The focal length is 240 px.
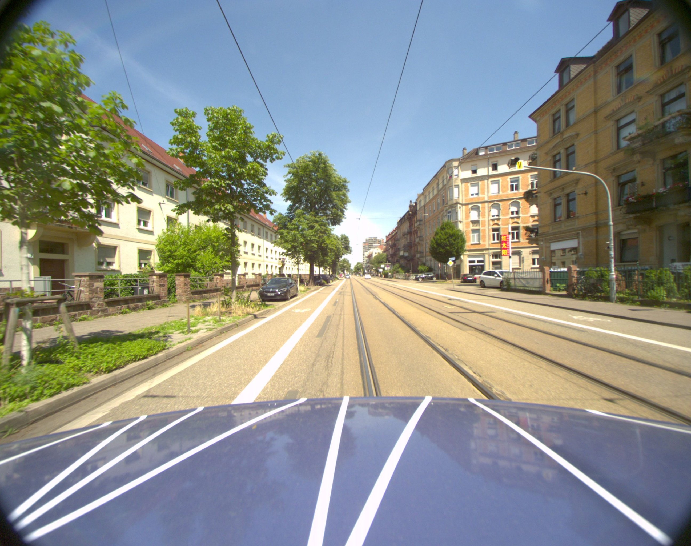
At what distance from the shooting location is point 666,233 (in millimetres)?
13775

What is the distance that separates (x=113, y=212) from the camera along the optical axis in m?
4.05

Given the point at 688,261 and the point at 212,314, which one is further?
the point at 688,261

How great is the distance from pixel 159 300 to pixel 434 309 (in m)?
12.8

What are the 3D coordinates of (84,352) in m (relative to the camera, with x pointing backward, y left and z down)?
(-4.64, 5.01, 1.46)

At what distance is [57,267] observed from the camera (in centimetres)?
1243

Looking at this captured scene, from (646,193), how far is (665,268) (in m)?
4.40

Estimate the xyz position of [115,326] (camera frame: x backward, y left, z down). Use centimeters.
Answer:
(-778, 742, 162)

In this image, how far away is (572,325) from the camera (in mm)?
7895

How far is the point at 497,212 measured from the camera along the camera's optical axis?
125 ft

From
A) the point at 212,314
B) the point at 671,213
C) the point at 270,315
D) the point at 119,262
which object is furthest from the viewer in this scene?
the point at 119,262

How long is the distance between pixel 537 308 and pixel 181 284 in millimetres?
17808

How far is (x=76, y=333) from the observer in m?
6.85

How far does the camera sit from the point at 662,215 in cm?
1249

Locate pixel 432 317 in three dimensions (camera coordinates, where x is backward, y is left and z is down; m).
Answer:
(-9.62, -3.41, 1.67)

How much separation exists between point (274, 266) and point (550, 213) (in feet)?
135

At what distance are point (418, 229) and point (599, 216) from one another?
42.4 meters

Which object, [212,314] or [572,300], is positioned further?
[572,300]

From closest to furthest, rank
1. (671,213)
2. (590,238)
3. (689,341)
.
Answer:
1. (689,341)
2. (671,213)
3. (590,238)

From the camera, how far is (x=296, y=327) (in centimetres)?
785

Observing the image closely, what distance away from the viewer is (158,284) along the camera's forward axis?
11057 mm

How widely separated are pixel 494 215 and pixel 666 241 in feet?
86.0

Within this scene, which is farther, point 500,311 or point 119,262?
point 119,262
